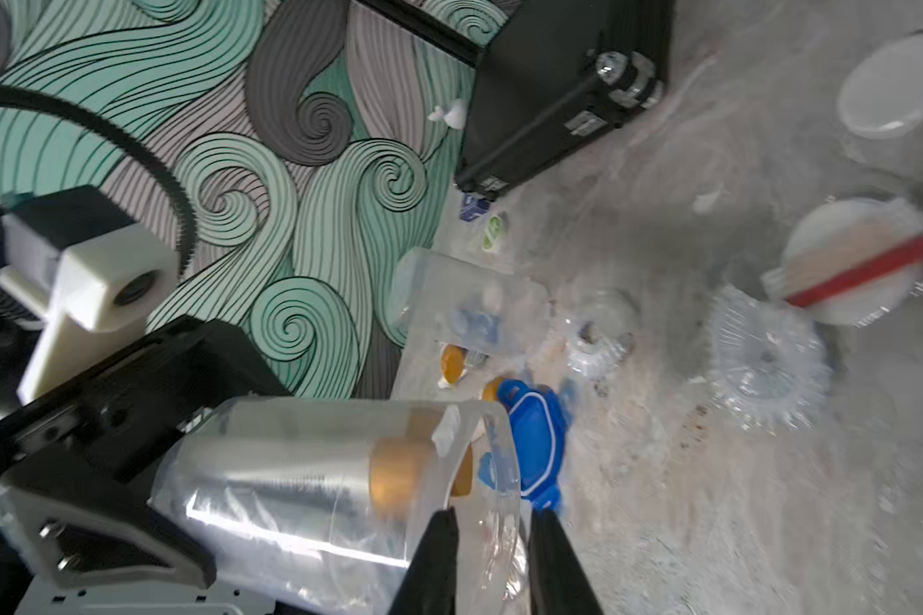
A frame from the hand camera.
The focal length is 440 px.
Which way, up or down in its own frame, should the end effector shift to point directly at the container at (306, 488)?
down
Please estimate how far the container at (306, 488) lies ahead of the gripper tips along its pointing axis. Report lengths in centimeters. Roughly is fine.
5
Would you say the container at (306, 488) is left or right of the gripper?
left
